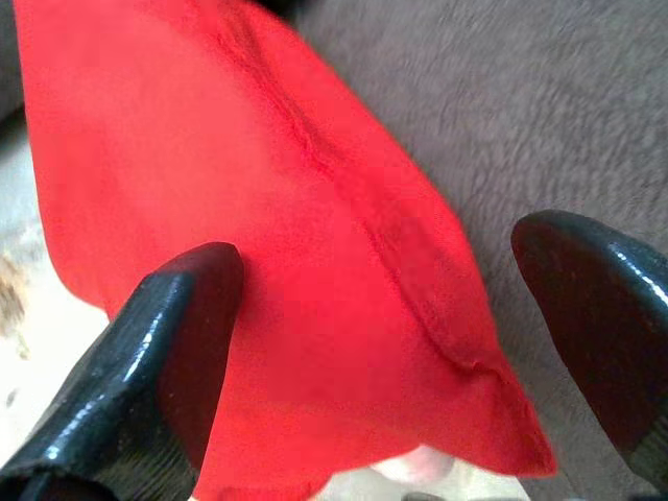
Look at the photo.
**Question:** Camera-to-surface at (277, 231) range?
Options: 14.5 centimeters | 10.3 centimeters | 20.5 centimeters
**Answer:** 10.3 centimeters

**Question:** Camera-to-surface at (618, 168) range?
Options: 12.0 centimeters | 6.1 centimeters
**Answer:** 12.0 centimeters

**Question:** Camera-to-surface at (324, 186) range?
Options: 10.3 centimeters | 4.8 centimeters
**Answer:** 10.3 centimeters

